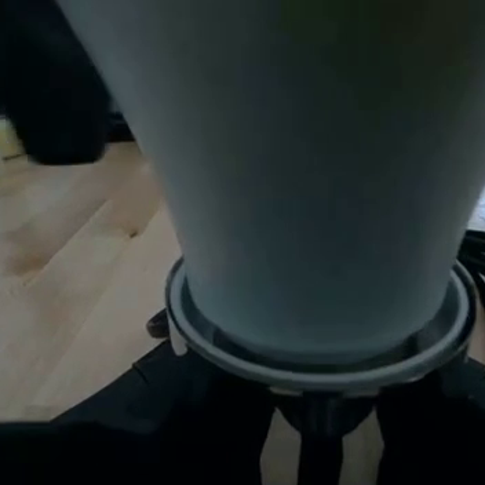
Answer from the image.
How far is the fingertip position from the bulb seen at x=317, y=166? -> About 0.066m.
